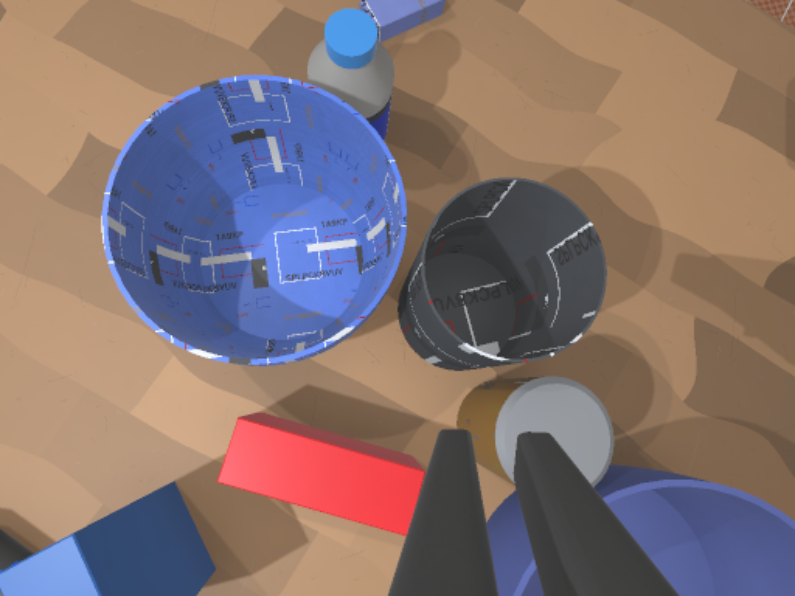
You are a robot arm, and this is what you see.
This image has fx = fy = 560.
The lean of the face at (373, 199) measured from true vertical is 11°.
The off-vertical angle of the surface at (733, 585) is 7°.
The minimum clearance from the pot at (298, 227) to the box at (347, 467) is 0.031 metres.
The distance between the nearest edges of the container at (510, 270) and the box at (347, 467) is 0.067 metres.
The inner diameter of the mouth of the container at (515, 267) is 0.091 metres.
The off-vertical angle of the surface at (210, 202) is 23°.
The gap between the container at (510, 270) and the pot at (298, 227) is 0.008 metres.
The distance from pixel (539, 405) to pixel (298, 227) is 0.223 metres.
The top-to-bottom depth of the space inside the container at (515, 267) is 0.154 metres.
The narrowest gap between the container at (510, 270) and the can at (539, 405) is 0.011 metres.
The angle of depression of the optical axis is 80°.
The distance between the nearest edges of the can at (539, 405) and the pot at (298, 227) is 0.087 metres.
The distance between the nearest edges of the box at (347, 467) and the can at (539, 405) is 0.036 metres.
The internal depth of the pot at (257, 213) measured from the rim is 0.113 metres.
